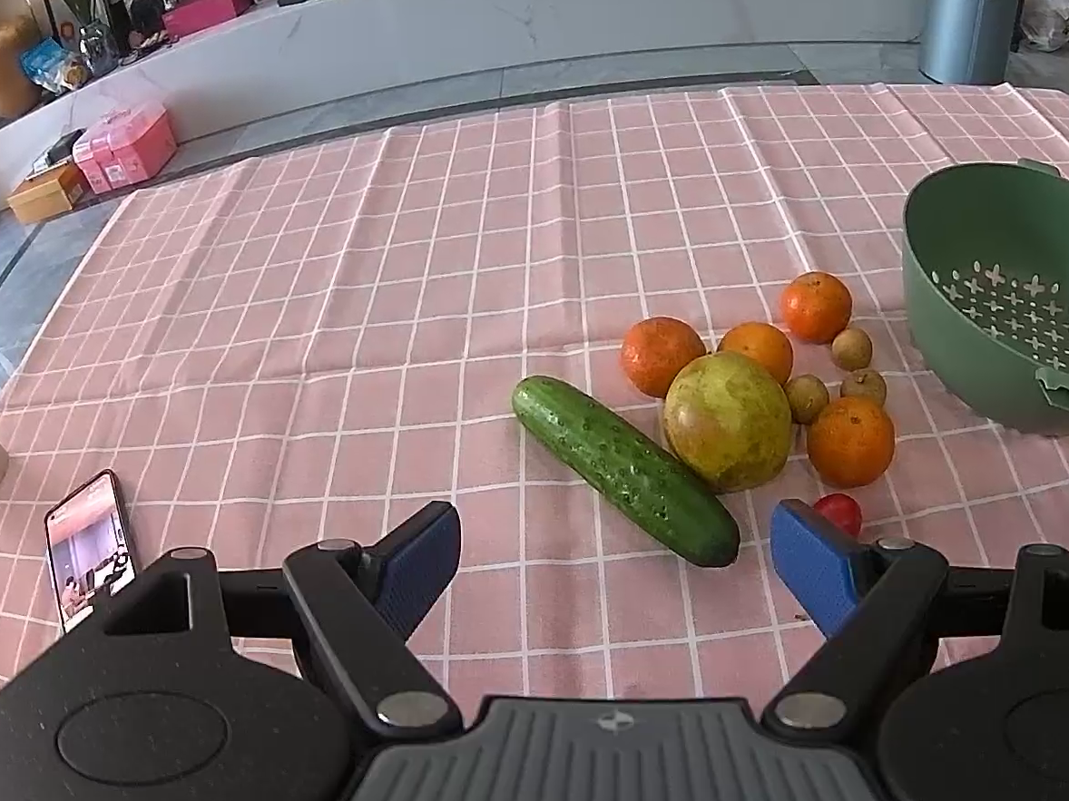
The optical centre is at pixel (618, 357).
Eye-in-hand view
Input: How is the large yellow-green pear positioned relative to the camera? Give its x, y, z in m, where the axes are x right, y down, z forward.
Output: (0.052, 0.032, 0.308)
Input: Give three numbers, x, y, z, in m: the position of the green cucumber relative to the camera, with axes x right, y down, z forward.
Output: (0.006, 0.057, 0.317)
Input: If the camera's axes are x right, y down, z forward, what are the coordinates of the phone relative to the camera, in m?
Output: (-0.334, 0.126, 0.323)
